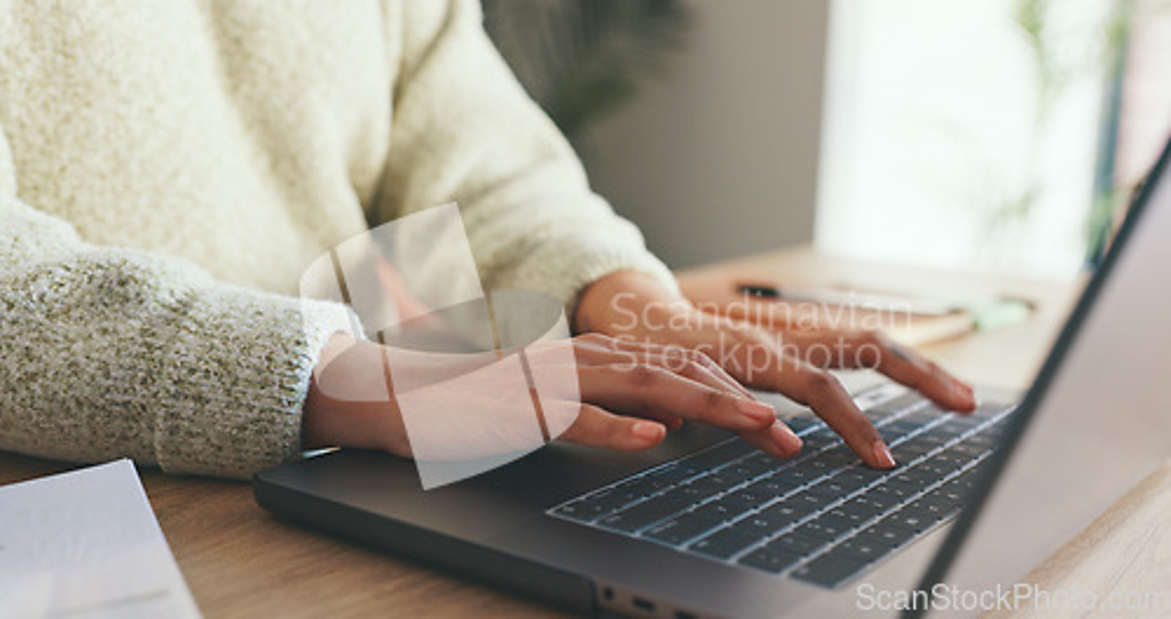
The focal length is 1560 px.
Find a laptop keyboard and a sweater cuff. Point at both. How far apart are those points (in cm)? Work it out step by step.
Laptop keyboard: at (806, 495), depth ≈ 60.6 cm
Sweater cuff: at (242, 381), depth ≈ 64.1 cm
Offset in the image plane ≈ 23.1 cm
Depth offset = 64.1 - 60.6 = 3.5 cm
Straight-line distance = √(offset in the image plane² + depth offset²) = √(23.1² + 3.5²) = 23.4 cm
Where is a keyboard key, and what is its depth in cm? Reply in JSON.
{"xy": [642, 514], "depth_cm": 58.4}
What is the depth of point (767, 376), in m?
0.736
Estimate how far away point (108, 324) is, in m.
0.644
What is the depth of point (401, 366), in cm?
68.3
